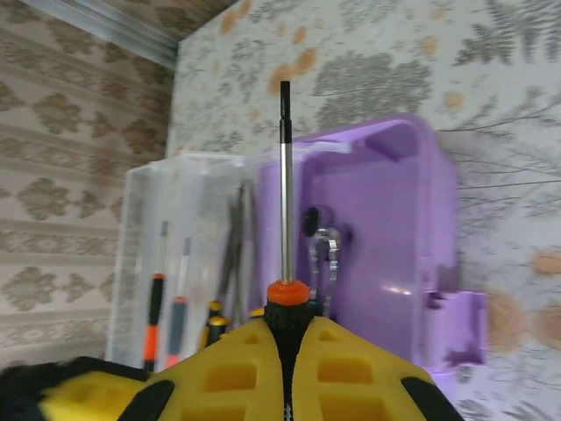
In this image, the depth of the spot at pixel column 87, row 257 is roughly 583 millimeters.
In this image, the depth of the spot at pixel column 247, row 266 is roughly 290 millimeters.
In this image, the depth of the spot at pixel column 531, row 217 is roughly 220 millimeters.
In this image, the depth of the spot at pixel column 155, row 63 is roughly 673 millimeters.
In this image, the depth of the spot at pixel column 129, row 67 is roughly 636 millimeters.
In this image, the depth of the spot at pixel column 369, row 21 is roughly 330 millimeters.
